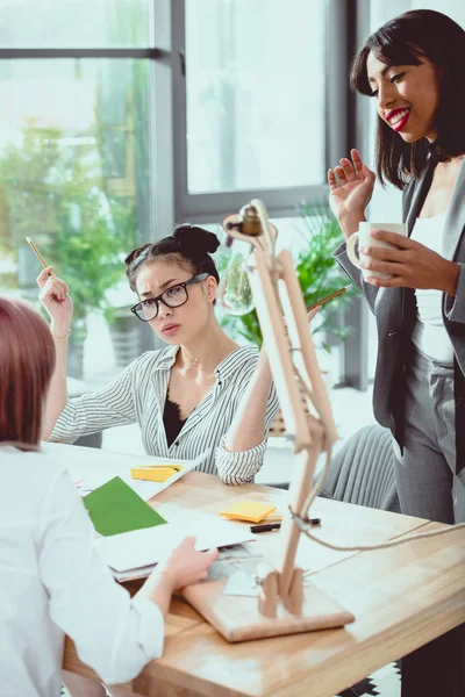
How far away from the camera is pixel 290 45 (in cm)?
556

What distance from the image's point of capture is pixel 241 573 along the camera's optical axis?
4.92 feet

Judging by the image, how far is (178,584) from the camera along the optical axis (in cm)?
144

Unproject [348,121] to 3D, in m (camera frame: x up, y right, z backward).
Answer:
(1.29, 0.66, -5.77)

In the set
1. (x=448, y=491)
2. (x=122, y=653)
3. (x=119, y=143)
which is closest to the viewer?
(x=122, y=653)

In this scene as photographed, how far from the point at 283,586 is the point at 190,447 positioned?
996 mm

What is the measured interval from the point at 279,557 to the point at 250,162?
4346mm

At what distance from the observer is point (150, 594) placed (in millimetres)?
1367

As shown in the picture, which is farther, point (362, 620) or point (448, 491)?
point (448, 491)

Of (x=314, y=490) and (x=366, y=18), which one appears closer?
(x=314, y=490)

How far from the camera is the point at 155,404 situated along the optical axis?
2.45 meters

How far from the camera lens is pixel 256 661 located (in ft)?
4.10

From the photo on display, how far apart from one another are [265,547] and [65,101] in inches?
144

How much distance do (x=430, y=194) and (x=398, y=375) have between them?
1.27 ft

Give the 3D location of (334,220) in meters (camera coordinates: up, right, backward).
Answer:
(0.67, 0.53, -5.32)

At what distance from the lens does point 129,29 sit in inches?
194

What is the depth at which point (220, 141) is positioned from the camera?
536cm

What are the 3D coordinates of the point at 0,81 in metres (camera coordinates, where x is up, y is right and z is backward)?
(1.23, -1.07, -4.71)

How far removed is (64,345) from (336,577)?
1129mm

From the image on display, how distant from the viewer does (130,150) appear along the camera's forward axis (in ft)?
16.6

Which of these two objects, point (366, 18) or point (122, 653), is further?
point (366, 18)

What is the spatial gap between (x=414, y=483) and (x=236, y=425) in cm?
38

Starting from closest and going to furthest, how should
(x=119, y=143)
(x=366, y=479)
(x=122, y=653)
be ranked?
(x=122, y=653), (x=366, y=479), (x=119, y=143)
